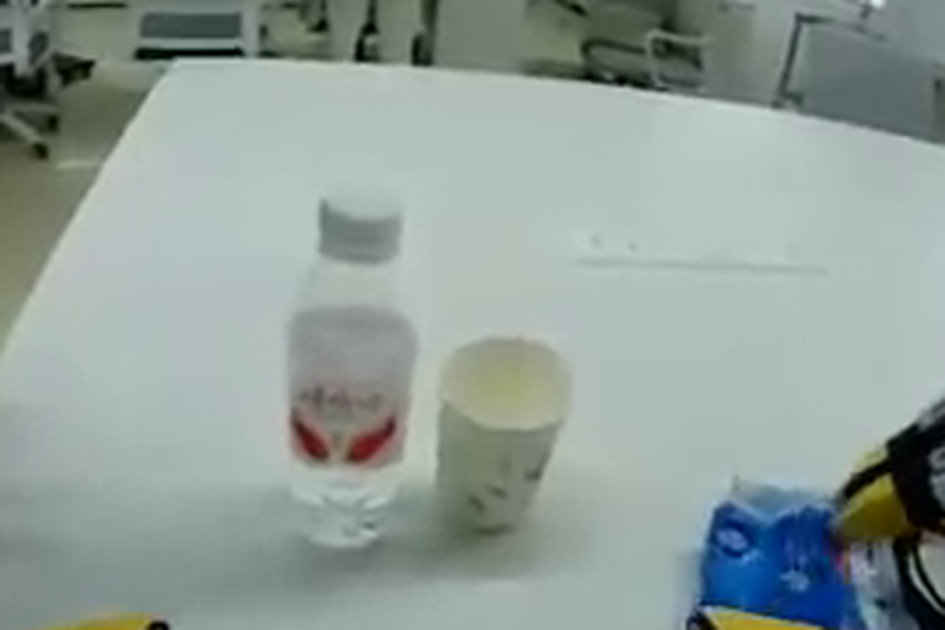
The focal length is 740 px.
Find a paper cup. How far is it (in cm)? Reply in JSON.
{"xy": [505, 432], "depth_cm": 32.8}
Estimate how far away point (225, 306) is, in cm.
52.5
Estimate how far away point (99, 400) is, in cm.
42.1
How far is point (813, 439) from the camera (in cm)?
46.2
